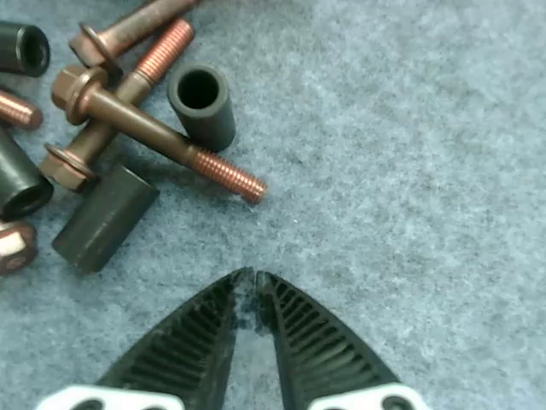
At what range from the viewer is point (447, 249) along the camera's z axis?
141 millimetres

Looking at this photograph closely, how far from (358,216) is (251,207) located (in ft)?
0.130

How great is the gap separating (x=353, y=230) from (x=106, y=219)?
0.277ft

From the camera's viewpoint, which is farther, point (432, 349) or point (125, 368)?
point (432, 349)

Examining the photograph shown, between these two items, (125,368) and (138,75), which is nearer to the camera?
(125,368)

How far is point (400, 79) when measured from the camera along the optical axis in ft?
0.490

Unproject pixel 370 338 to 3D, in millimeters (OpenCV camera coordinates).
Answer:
(31, 47, 136)

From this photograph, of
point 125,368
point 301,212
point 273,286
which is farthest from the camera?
point 301,212

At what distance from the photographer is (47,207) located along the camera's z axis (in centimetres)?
13.8

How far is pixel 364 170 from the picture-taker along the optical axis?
14.4 cm

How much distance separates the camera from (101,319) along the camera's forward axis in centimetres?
13.3

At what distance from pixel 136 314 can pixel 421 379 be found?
0.102 m

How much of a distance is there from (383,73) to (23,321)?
15.8 cm

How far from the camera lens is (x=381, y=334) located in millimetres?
136

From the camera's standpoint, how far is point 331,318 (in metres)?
0.102

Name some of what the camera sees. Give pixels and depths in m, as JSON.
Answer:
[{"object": "crossed bolt", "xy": [153, 133], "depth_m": 0.129}]

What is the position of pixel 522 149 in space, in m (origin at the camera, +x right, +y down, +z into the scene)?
(0.091, -0.021, 0.147)

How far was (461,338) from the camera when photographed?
13.7 cm
